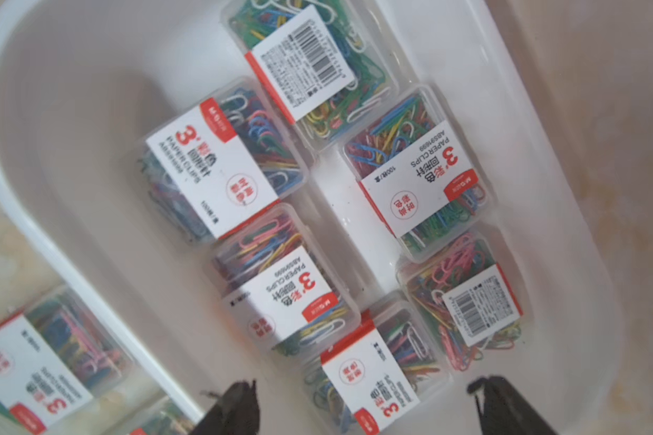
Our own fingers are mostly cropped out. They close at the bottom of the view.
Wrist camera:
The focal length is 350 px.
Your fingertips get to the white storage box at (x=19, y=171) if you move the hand 0.115 metres to the left, 0.046 metres up and 0.046 metres forward.
